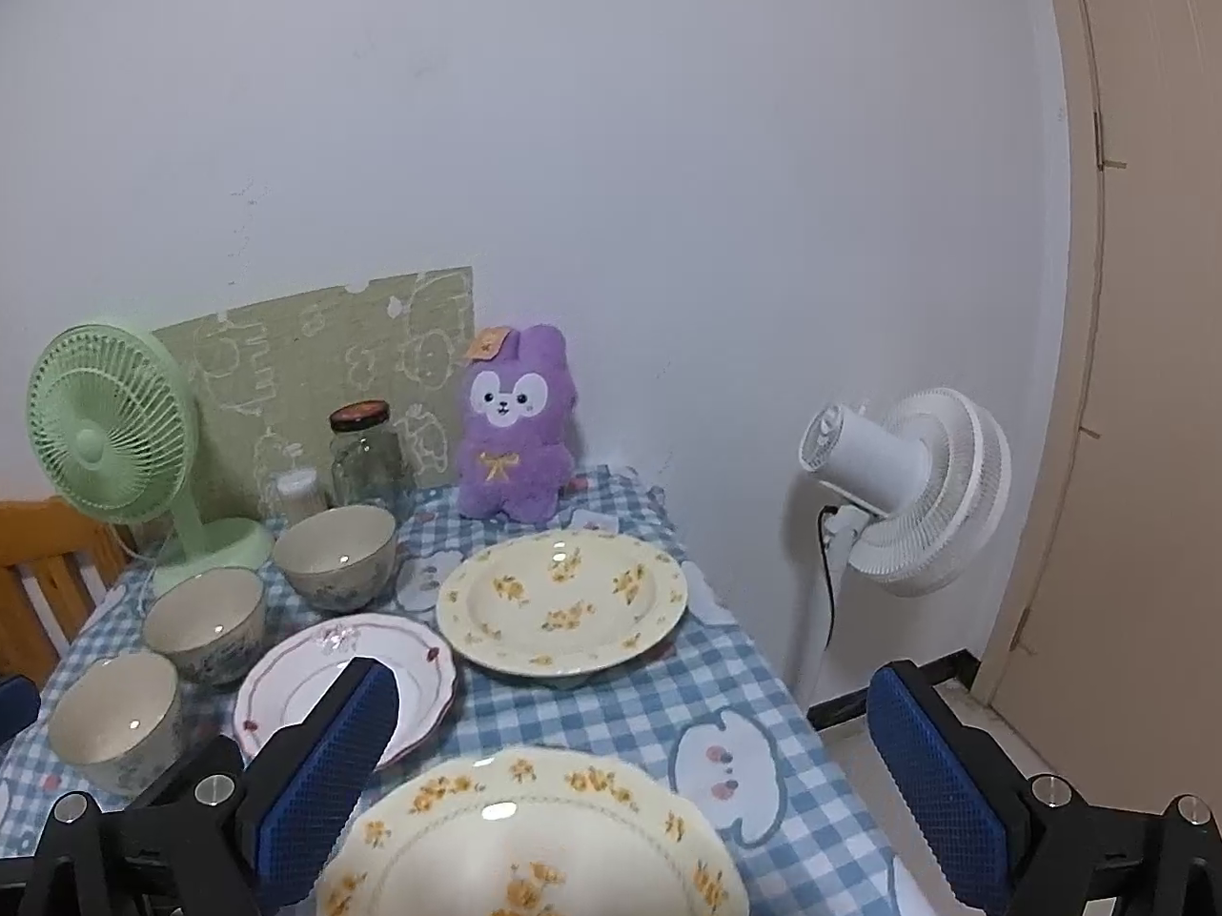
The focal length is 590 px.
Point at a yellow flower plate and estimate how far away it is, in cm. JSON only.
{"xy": [532, 913], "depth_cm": 24.8}
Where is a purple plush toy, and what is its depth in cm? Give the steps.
Pixel: (517, 397)
Edge pixels: (511, 519), (521, 332)
Size in pixels = √((521 - 511)² + (519 - 332)²) = 187 px
True size ≈ 21.3 cm
Distance from the camera = focal length · true size / size in pixels = 590 · 21.3 / 187 = 67.2 cm
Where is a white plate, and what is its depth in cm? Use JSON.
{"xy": [289, 681], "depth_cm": 39.1}
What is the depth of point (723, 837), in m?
0.29
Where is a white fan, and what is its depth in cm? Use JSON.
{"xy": [924, 483], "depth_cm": 68.0}
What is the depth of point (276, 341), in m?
0.60
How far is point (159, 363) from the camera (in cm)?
39.2
